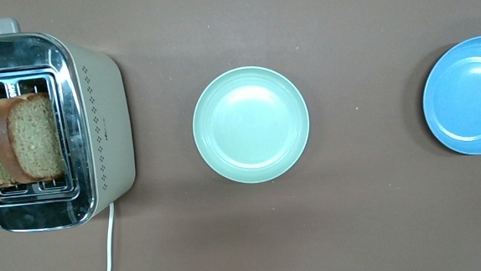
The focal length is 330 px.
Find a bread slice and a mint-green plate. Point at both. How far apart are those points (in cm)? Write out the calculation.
Bread slice: at (24, 130), depth: about 37.1 cm
Mint-green plate: at (251, 115), depth: about 56.9 cm
Difference in the image plane: about 27.2 cm
Depth difference = 56.9 - 37.1 = 19.8 cm
Distance = sqrt(difference in the image plane^2 + depth difference^2) = sqrt(27.2^2 + 19.8^2) = 33.6 cm
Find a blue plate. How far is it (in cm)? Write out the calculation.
Position in the image: (464, 99)
Opposite edges: (464, 41), (464, 153)
Size in pixels = 153 - 41 = 112 px
Actual size: about 18.8 cm
Depth = focal length * actual size / size in pixels = 330 * 18.8 / 112 = 55.4 cm
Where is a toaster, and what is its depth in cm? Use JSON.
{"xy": [13, 63], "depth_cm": 38.5}
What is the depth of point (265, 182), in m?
0.596
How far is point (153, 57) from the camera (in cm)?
56.0
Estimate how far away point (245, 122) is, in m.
0.571
